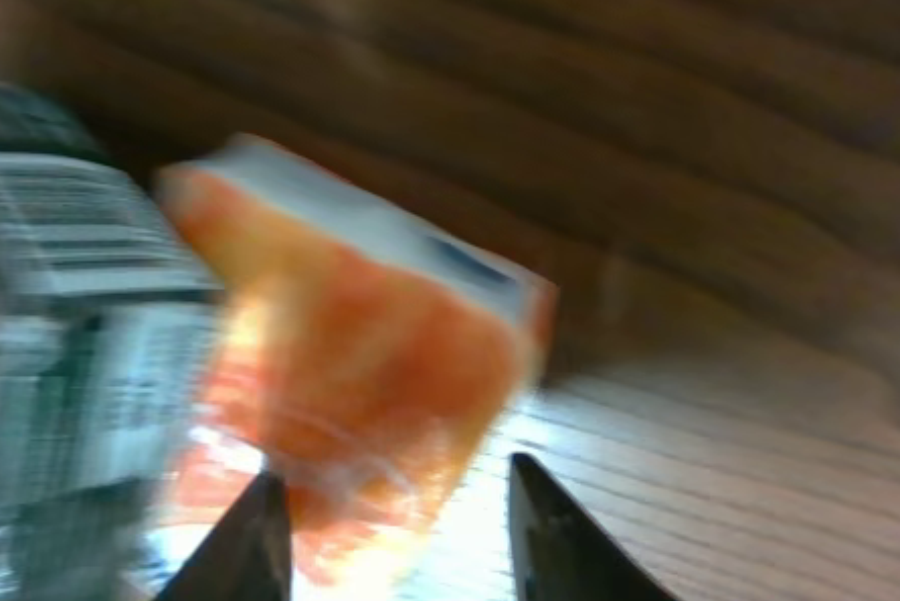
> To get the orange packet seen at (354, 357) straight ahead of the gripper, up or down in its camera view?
up
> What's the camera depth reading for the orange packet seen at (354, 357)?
about 9 cm
